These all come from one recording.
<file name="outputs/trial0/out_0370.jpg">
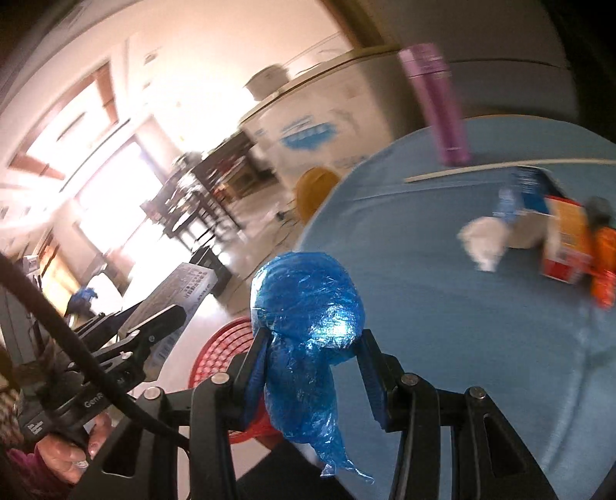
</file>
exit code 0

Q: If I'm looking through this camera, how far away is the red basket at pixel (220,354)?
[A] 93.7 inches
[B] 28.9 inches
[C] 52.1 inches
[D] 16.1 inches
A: D
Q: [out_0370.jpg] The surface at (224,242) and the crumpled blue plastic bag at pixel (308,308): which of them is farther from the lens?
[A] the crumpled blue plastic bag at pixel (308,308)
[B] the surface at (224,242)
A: B
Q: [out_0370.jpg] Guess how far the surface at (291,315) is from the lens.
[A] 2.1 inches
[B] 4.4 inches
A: B
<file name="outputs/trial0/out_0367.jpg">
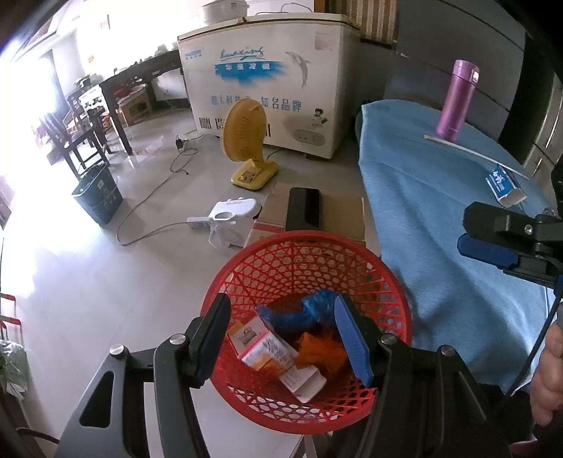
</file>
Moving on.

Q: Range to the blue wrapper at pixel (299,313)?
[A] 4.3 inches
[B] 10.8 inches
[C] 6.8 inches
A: B
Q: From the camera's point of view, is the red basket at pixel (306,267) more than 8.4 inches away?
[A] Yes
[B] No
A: A
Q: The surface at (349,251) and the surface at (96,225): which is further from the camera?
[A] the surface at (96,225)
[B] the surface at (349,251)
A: A
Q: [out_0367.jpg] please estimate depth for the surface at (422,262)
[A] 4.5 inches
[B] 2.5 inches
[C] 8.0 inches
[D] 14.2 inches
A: C
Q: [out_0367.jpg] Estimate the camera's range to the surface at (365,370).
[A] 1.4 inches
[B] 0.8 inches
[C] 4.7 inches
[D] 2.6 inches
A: D
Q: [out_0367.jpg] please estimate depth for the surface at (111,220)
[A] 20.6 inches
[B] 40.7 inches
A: B
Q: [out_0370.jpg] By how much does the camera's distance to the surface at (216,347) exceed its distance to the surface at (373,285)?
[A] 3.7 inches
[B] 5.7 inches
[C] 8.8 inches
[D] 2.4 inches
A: B
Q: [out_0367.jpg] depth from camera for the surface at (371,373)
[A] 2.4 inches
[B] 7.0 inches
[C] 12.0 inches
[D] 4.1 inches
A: A
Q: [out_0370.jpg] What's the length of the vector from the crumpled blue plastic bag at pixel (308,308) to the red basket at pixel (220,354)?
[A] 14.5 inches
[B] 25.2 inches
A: A
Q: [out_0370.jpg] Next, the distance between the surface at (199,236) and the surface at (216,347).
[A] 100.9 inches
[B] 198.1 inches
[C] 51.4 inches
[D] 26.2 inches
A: A
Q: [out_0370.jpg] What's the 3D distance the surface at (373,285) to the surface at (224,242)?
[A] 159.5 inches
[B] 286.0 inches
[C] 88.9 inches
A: C
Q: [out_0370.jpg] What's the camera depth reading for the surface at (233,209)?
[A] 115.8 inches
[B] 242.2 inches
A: A
